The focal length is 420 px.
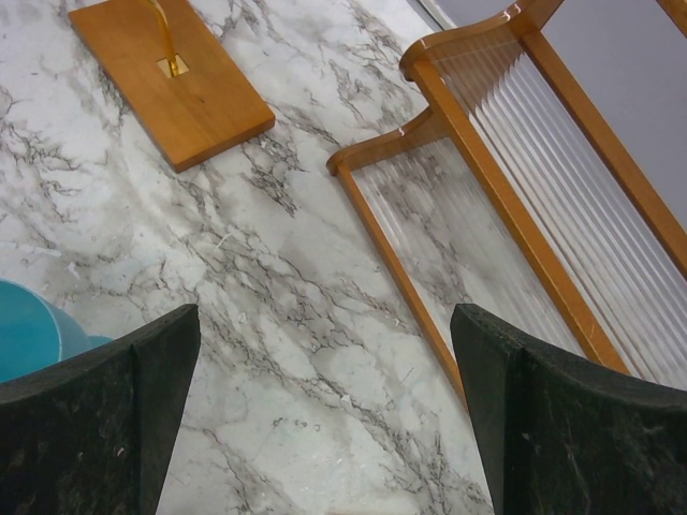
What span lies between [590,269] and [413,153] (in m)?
0.255

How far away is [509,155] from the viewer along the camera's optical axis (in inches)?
20.94

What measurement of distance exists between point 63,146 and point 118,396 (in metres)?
0.418

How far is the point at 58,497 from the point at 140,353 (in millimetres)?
35

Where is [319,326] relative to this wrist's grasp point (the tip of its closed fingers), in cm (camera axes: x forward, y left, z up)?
(26.2, 1.9, -4.7)

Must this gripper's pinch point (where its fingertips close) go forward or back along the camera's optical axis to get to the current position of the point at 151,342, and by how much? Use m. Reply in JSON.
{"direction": "back", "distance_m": 0.040}

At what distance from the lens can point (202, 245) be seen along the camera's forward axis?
41.2cm

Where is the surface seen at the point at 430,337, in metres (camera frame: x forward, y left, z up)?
(0.413, -0.083, -0.076)

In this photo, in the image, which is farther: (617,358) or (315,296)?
(315,296)

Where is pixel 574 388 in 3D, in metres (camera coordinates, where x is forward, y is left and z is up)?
(0.074, -0.041, -0.023)

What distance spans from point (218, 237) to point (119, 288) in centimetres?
10.0

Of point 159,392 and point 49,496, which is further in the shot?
point 159,392

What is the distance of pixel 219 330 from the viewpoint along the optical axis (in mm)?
389

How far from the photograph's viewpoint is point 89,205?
1.313 ft

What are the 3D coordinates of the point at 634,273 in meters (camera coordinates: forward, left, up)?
(0.515, -0.356, -0.017)

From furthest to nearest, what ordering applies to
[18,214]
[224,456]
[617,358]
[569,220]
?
1. [569,220]
2. [18,214]
3. [224,456]
4. [617,358]

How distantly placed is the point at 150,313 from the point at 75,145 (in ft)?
0.625

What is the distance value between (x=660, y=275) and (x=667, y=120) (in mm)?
189

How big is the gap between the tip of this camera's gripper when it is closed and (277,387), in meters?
0.261

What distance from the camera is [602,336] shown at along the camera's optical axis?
0.953 feet

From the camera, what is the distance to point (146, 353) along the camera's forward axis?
0.106 metres

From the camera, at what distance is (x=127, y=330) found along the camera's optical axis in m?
0.372

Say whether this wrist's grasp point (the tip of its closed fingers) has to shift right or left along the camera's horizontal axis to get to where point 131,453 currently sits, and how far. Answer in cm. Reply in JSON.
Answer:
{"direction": "left", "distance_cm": 4.4}

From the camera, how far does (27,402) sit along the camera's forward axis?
0.068 m

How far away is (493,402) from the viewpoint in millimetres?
111

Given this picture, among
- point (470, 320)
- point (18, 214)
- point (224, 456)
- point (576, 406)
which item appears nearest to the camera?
point (576, 406)
